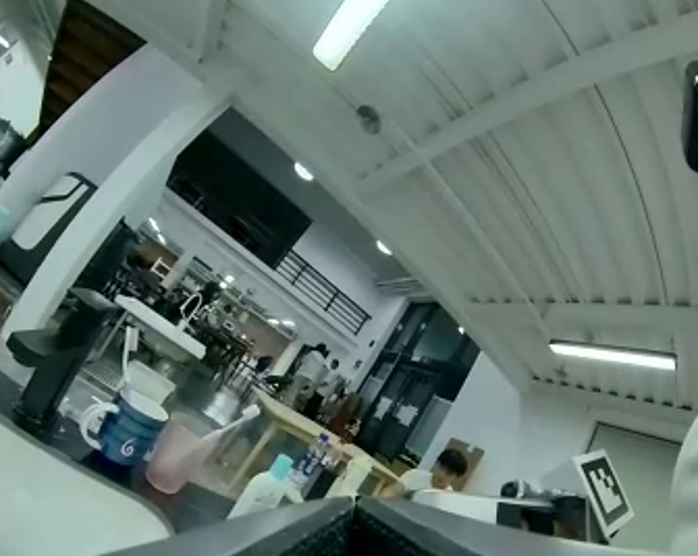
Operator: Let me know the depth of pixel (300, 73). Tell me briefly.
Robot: Somewhere near 7.5ft.
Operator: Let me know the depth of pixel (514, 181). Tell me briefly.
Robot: Somewhere near 6.6ft.
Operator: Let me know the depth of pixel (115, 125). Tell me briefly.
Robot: Somewhere near 7.6ft.
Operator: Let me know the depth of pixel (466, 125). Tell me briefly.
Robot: Somewhere near 5.7ft.
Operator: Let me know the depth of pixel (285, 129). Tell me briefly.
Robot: Somewhere near 8.7ft.
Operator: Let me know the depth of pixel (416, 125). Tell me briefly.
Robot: Somewhere near 7.1ft.
